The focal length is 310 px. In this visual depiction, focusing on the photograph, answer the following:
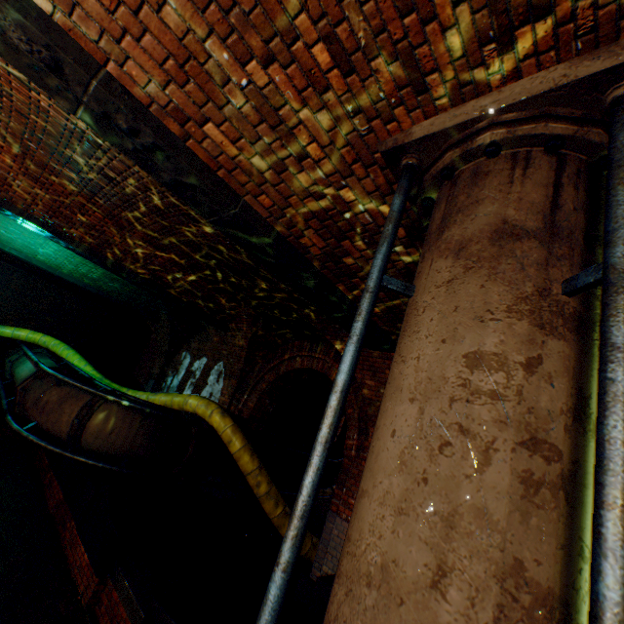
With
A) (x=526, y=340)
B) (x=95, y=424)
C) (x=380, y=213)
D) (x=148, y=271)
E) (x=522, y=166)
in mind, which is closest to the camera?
(x=526, y=340)

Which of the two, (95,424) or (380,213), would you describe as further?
(95,424)

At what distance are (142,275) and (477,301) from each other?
707 centimetres

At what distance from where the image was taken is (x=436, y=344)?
1527mm

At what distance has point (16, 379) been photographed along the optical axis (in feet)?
26.3

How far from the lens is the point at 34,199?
205 inches

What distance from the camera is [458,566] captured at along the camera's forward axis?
1.10 meters

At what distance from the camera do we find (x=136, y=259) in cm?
636

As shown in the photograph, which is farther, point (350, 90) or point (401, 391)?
point (350, 90)

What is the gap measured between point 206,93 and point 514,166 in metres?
2.03

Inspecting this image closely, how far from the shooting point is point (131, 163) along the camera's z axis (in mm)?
3309

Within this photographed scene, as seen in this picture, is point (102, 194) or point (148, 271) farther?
point (148, 271)

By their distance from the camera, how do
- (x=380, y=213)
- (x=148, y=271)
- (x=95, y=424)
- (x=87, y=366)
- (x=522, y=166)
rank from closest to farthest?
(x=522, y=166) → (x=380, y=213) → (x=95, y=424) → (x=148, y=271) → (x=87, y=366)

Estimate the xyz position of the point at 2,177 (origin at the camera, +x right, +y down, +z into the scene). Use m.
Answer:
(-4.83, -2.09, 4.87)

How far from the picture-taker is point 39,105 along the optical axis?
3.11m

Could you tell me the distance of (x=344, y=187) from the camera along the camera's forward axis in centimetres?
264

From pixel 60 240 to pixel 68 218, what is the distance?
701 millimetres

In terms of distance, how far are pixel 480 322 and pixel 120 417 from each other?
6452 millimetres

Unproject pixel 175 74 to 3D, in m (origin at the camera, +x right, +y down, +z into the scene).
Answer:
(-0.91, -1.58, 2.08)

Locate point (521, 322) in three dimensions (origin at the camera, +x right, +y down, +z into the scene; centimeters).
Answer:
(93, 5, 138)

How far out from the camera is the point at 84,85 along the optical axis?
6.96 ft

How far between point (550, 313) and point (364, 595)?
55.6 inches

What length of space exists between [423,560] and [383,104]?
2.40 meters
